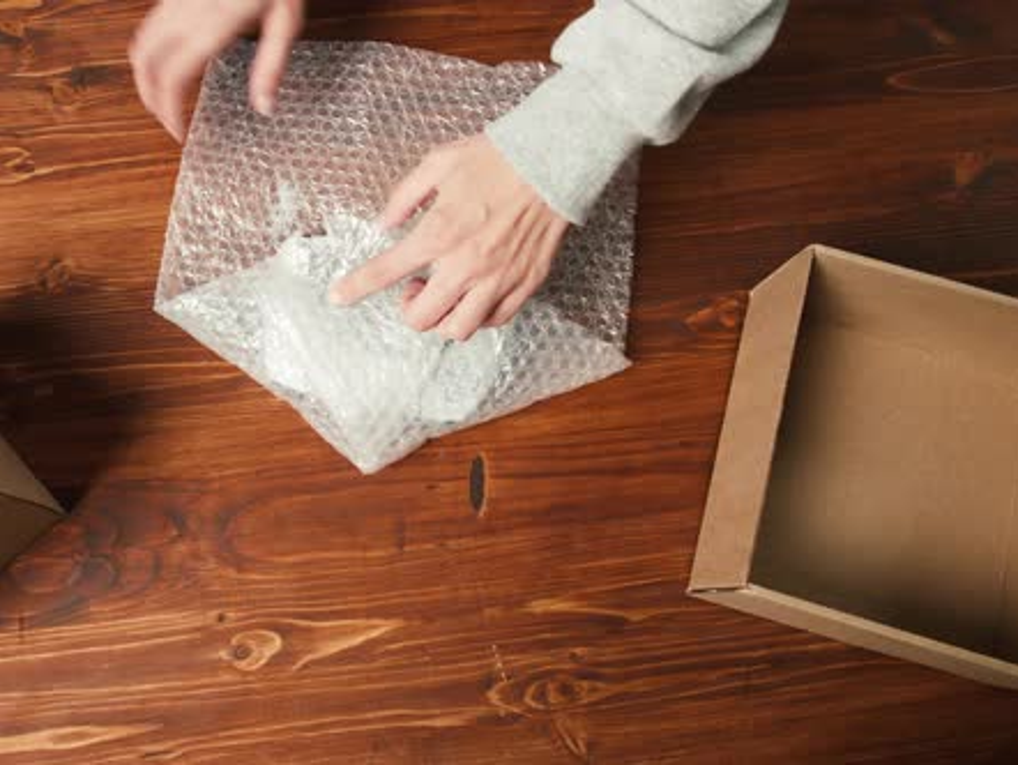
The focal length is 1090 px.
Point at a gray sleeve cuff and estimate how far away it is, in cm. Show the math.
Pixel: (565, 141)
Endpoints: (544, 81), (588, 215)
Apparent size = sqrt((588 - 544)**2 + (215 - 81)**2) = 141 px
Physical size ~ 9.5 cm
Distance = focal length * physical size / apparent size = 1090 * 9.5 / 141 = 73.4 cm
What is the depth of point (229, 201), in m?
0.931
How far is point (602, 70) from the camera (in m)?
0.713
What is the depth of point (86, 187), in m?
0.941
